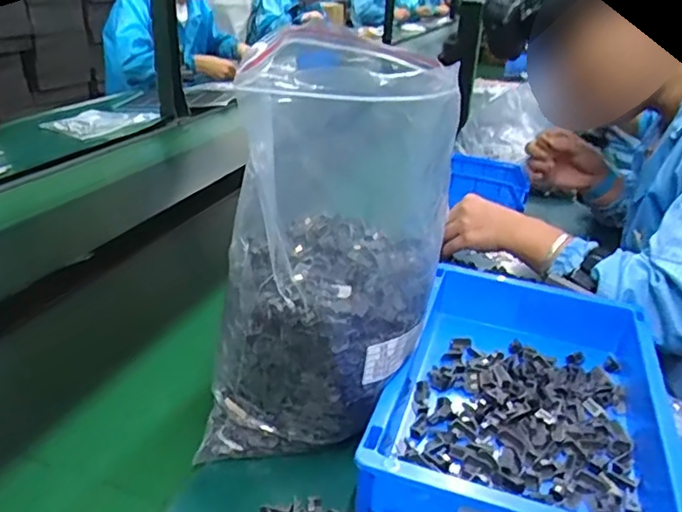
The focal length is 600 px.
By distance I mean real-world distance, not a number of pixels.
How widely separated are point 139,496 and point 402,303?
236mm

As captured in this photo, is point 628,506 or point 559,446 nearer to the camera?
point 628,506

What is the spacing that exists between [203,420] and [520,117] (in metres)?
0.82

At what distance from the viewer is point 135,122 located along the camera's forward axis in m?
1.44

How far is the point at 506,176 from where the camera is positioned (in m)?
1.01

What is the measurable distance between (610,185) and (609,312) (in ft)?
1.20

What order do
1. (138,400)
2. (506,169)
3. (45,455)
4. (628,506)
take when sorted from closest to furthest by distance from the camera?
(628,506) → (45,455) → (138,400) → (506,169)

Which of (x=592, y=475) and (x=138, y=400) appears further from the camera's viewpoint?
(x=138, y=400)

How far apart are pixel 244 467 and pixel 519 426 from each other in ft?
0.74

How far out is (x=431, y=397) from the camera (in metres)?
0.52

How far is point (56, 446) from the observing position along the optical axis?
0.49 metres

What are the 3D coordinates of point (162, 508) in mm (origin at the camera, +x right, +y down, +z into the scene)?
(-125, 177, 419)

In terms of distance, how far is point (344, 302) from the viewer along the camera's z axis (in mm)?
416

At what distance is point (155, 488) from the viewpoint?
17.27 inches

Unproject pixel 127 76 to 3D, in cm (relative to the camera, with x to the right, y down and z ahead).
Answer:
(-71.9, -60.5, 202.0)

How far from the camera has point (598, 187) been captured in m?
0.93

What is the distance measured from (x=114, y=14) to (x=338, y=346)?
6.504 ft

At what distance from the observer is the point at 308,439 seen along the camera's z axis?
0.47 m

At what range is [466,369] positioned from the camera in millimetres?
565

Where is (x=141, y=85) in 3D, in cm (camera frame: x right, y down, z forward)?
(-67.4, -57.5, 201.8)

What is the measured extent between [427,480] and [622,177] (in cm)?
74.3

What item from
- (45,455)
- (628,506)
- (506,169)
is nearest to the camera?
(628,506)

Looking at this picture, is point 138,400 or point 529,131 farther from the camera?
point 529,131
